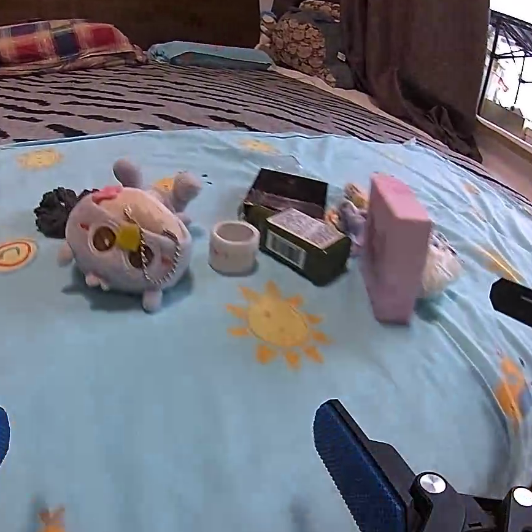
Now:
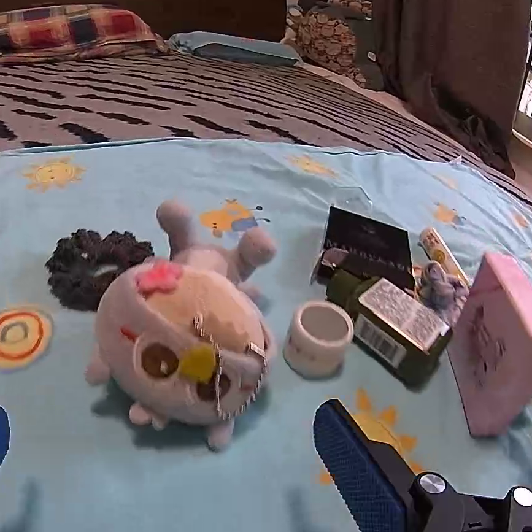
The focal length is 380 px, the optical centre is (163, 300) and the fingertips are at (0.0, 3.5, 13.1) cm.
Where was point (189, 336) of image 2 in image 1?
[122, 221]
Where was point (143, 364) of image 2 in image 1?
[94, 243]
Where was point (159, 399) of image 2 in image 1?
[104, 266]
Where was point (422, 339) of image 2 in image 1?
[319, 242]
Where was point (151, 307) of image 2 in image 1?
[99, 206]
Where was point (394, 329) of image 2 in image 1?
[295, 236]
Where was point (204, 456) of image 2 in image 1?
[141, 316]
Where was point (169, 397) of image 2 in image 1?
[111, 264]
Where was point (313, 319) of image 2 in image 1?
[227, 231]
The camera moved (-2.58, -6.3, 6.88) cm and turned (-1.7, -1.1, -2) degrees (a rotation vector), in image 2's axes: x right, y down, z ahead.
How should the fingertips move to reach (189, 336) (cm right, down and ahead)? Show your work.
In image 1: (122, 221)
Lens distortion: small
Without the rotation = (122, 221) rotated by (1.7, 1.1, 2) degrees = (132, 208)
Shift in y = 208 - 336 = -128 px
Pixels from centre = 208 - 300 = -92 px
Depth = (focal length · move down - pixels from centre · move ahead) / shift = (380 · (-6.3) - (-92) · 6.88) / (-128) = (-2394 - (-632.96)) / (-128) = -1761.04 / (-128) = 13.8 cm
Right of the camera = (x - centre x) · depth / focal length = (189 - 163) · 13.8 / 380 = 0.9 cm
Down from the camera = (y - centre y) · depth / focal length = (336 - 300) · 13.8 / 380 = 1.3 cm
Offset = (right, down, depth) - fingertips = (0.9, 1.3, 13.8) - (0.0, 3.5, 13.1) = (0.9, -2.2, 0.7) cm
Is that point where the fingertips would close? no
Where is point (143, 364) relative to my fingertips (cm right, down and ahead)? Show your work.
In image 1: (94, 243)
Lens distortion: small
Without the rotation = (94, 243) rotated by (1.7, 1.1, 2) degrees = (103, 229)
Shift in y = 229 - 364 = -135 px
Pixels from centre = 229 - 300 = -71 px
Depth = (focal length · move down - pixels from centre · move ahead) / shift = (380 · (-6.3) - (-71) · 6.88) / (-135) = (-2394 - (-488.48)) / (-135) = -1905.52 / (-135) = 14.1 cm
Right of the camera = (x - centre x) · depth / focal length = (143 - 163) · 14.1 / 380 = -0.7 cm
Down from the camera = (y - centre y) · depth / focal length = (364 - 300) · 14.1 / 380 = 2.4 cm
Offset = (right, down, depth) - fingertips = (-0.7, 2.4, 14.1) - (0.0, 3.5, 13.1) = (-0.7, -1.1, 1.0) cm
Is that point where the fingertips would close? maybe
